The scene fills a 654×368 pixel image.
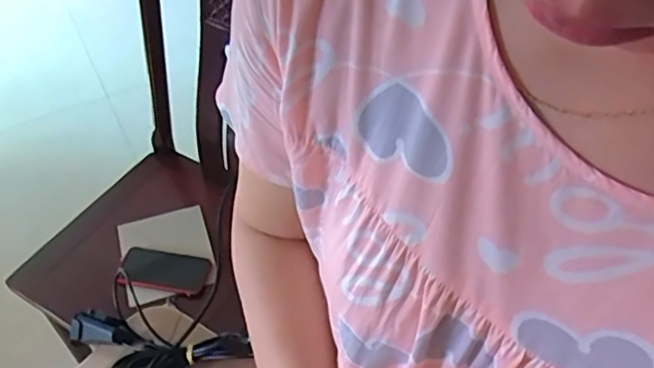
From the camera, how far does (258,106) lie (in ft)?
1.106

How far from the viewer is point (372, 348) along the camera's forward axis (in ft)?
1.118

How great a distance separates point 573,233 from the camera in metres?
0.250

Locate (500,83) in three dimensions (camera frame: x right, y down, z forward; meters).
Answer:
(0.071, -0.041, 0.239)

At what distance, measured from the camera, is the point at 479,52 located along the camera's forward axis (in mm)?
240

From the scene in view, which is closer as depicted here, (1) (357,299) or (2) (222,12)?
(1) (357,299)

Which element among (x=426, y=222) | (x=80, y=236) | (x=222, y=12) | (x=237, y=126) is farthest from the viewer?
(x=80, y=236)

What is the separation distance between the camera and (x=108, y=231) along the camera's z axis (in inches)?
44.77

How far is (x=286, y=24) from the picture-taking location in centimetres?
28.3

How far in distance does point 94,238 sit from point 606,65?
42.03 inches

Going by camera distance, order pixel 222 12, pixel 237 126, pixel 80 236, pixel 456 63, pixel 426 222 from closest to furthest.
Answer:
1. pixel 456 63
2. pixel 426 222
3. pixel 237 126
4. pixel 222 12
5. pixel 80 236

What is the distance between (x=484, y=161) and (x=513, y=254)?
0.047 meters

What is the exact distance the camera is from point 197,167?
1.254m

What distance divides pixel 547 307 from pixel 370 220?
3.75 inches

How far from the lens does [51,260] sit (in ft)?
3.536

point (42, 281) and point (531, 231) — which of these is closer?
point (531, 231)

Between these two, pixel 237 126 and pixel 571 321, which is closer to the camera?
pixel 571 321

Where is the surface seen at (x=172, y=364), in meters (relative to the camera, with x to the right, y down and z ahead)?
(-0.165, 0.194, 0.624)

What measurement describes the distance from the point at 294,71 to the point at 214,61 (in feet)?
2.685

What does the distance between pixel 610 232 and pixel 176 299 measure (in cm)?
91.9

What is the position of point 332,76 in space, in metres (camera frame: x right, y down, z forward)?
(0.003, -0.054, 0.290)

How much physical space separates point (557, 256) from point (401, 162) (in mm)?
82

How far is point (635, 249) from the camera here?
9.33 inches
